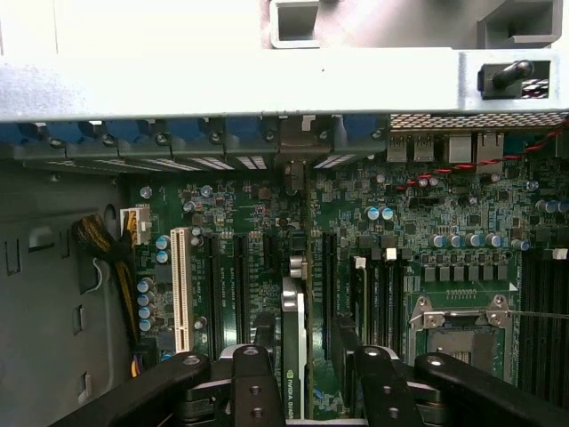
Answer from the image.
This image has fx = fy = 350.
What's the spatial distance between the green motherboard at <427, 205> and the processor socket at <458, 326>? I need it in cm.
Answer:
Straight line: 9.3cm.
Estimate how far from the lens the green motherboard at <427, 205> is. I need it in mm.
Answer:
Close to 239mm.
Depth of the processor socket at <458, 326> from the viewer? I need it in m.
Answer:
Maybe 0.252m.
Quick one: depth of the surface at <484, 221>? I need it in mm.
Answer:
That's 249mm.
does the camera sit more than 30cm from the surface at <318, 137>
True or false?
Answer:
false
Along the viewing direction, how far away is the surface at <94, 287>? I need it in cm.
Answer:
It's roughly 20.1cm from the lens.
